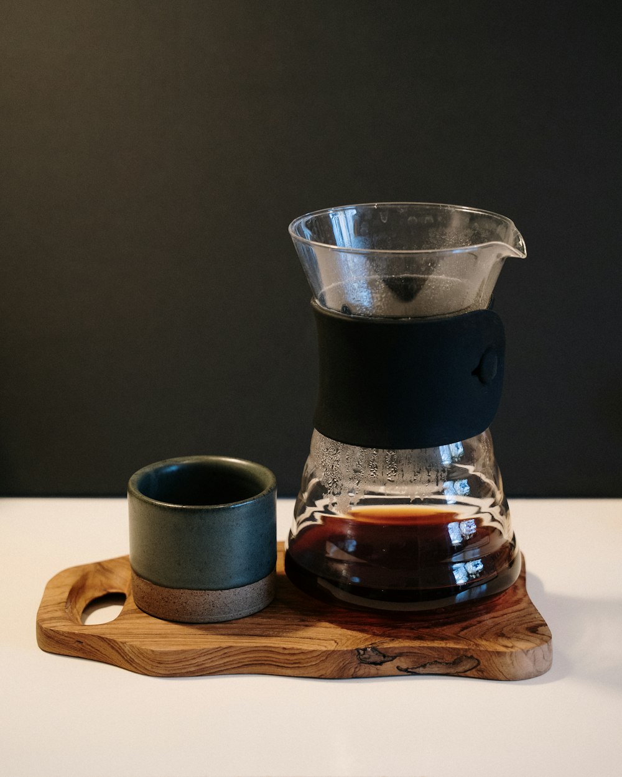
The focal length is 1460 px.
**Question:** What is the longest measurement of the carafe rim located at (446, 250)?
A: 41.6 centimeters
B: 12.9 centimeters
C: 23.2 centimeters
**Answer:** B

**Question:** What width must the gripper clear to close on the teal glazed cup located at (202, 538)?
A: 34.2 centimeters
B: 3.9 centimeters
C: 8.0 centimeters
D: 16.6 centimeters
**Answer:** C

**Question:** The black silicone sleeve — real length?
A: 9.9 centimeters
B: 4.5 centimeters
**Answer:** A

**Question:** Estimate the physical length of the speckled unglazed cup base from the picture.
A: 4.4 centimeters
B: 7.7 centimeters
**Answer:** B

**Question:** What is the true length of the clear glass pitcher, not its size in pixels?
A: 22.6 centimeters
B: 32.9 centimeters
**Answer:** A

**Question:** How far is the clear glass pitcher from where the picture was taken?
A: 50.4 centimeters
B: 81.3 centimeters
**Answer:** B

